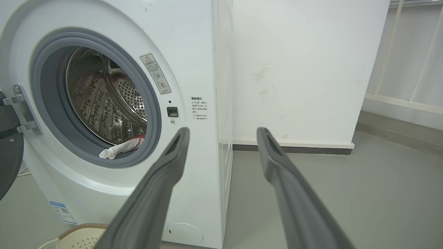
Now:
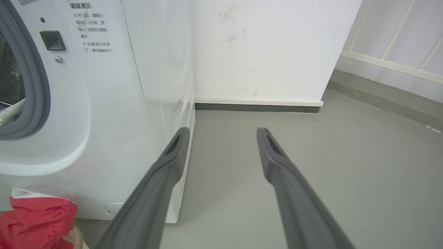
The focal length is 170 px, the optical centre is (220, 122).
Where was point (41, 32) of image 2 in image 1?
[167, 107]
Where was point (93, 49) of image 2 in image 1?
[197, 118]
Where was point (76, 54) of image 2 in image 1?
[187, 120]
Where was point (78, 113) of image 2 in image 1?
hidden
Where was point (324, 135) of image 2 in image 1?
[358, 176]
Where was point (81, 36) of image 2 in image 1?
[193, 111]
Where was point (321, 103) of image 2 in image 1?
[352, 146]
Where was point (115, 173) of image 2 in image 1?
[186, 195]
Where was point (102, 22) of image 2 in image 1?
[205, 105]
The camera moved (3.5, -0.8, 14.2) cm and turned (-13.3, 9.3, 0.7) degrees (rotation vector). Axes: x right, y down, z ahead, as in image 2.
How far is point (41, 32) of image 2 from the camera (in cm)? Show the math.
Same point in image 1: (167, 107)
Lens distortion: too large to triangulate
Estimated depth ≈ 18.2 cm
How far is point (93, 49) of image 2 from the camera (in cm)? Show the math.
Same point in image 1: (197, 118)
Lens distortion: small
Without the rotation = (197, 118) rotated by (13.3, -9.3, -0.7) degrees = (166, 77)
Disparity in x = 166 - 93 = 73 px
Pixels from centre = 166 - 220 = -54 px
Depth = (focal length × move right - pixels from centre × move ahead) / disparity = (170 × 3.5 - (-54) × 14.2) / 73 = (595 - (-766.8)) / 73 = 1361.8 / 73 = 18.7 cm
